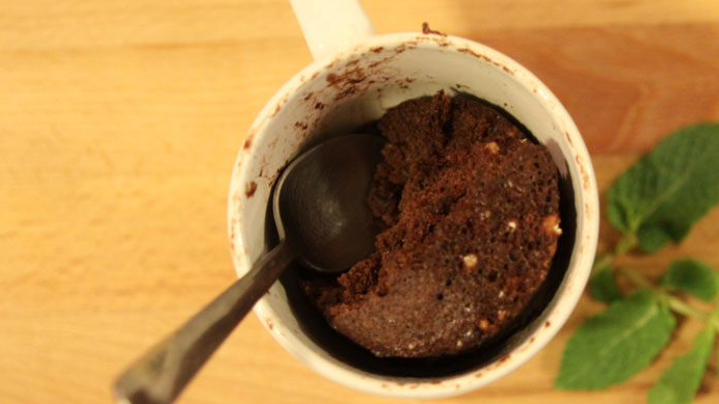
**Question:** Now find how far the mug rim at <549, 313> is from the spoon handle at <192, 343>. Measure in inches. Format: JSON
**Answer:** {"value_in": 3.2}

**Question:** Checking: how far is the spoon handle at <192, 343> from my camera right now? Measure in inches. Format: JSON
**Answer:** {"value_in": 8.5}

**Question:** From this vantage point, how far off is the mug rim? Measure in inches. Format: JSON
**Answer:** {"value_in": 9.8}

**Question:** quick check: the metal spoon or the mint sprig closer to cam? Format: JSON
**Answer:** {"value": "metal spoon"}

